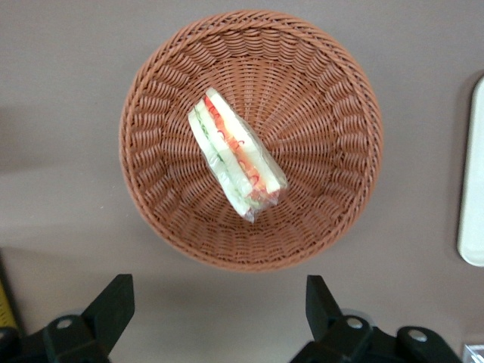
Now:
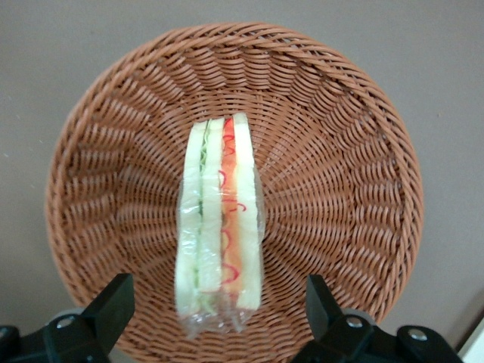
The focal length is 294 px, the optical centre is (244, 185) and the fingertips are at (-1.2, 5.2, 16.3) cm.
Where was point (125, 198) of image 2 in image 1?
[180, 186]
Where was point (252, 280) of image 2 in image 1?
[268, 175]
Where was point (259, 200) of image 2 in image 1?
[249, 132]
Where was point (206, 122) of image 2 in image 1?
[194, 109]
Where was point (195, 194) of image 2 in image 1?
[212, 153]
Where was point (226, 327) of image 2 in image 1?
[267, 205]
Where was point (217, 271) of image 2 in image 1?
[246, 182]
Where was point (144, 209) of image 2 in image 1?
[195, 185]
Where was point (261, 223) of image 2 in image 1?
[258, 143]
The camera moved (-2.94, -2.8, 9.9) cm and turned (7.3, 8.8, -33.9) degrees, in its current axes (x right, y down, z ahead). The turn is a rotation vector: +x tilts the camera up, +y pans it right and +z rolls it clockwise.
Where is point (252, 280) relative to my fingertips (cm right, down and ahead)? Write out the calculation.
Same point in image 1: (268, 175)
Lens distortion: small
With the camera's turn undone = (268, 175) rotated by (-7.3, -8.8, 33.9) degrees = (216, 213)
Parallax in y = 213 − 280 = -67 px
Pixels from centre = 213 − 185 = 28 px
Depth = (focal length × move down − pixels from centre × move ahead) ÷ parallax = (294 × (-2.8) − 28 × 9.9) ÷ (-67) = (-823.2 − 277.2) ÷ (-67) = -1100.4 ÷ (-67) = 16.4 cm
Right of the camera = (x − centre x) × depth ÷ focal length = (252 − 244) × 16.4 ÷ 294 = 0.4 cm
Down from the camera = (y − centre y) × depth ÷ focal length = (280 − 185) × 16.4 ÷ 294 = 5.3 cm
From the fingertips = (right, down, depth) − fingertips = (0.4, 5.3, 16.4) − (-1.2, 5.2, 16.3) = (1.6, 0.1, 0.1) cm
Would the fingertips close on that exact spot? yes
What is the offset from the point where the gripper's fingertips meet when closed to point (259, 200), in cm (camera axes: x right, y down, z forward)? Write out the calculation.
Same point in image 1: (249, 132)
Lens distortion: small
With the camera's turn undone = (249, 132) rotated by (-7.3, -8.8, 33.9) degrees = (224, 167)
Parallax in x = 224 − 259 = -35 px
Pixels from centre = 224 − 244 = -20 px
Depth = (focal length × move right − pixels from centre × move ahead) ÷ parallax = (294 × (-2.94) − (-20) × 9.9) ÷ (-35) = (-864.36 − (-198)) ÷ (-35) = -666.36 ÷ (-35) = 19.0 cm
Right of the camera = (x − centre x) × depth ÷ focal length = (259 − 244) × 19.0 ÷ 294 = 1.0 cm
Down from the camera = (y − centre y) × depth ÷ focal length = (200 − 185) × 19.0 ÷ 294 = 1.0 cm
From the fingertips = (right, down, depth) − fingertips = (1.0, 1.0, 19.0) − (-1.2, 5.2, 16.3) = (2.2, -4.2, 2.7) cm
Would the fingertips close on that exact spot? no
